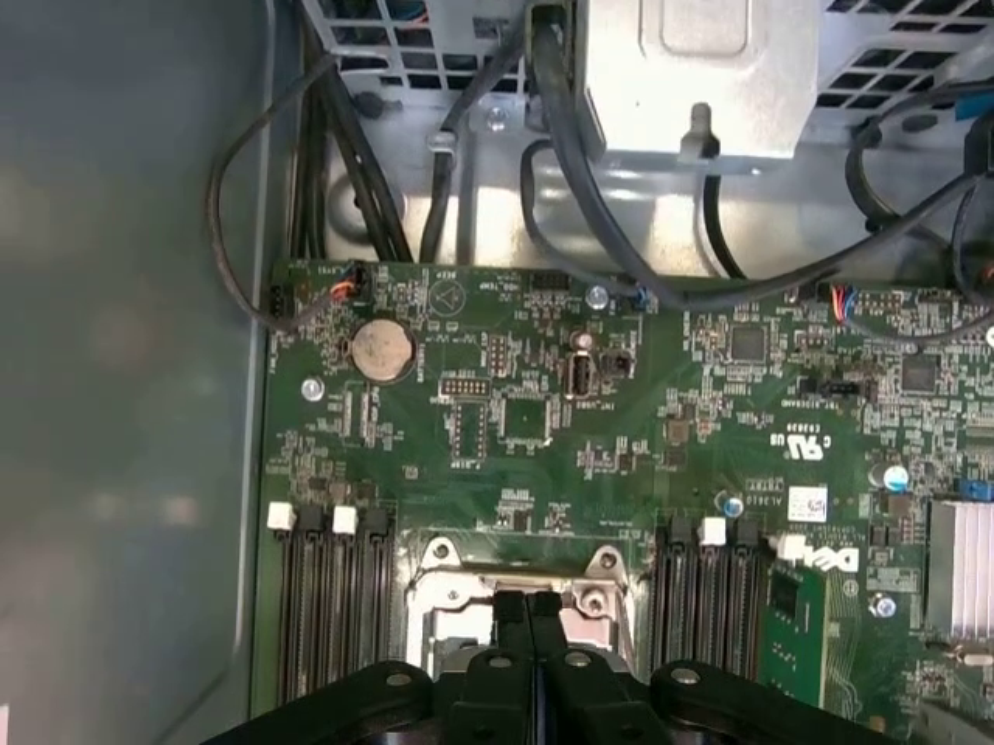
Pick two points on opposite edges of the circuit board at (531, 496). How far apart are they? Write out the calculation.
True size ≈ 22.5 cm
Edges: (261, 486), (928, 512)
Size in the image = √((928 − 261)² + (512 − 486)²) = 668 px
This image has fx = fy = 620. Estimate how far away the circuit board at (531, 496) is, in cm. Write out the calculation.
Distance = focal length × true size ÷ size in the image = 620 × 22.5 ÷ 668 = 20.9 cm
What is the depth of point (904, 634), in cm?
20.4
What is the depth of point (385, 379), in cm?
20.3
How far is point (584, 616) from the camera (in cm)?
20.0
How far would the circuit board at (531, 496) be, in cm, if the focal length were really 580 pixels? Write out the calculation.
Distance = focal length × true size ÷ size in the image = 580 × 22.5 ÷ 668 = 19.5 cm
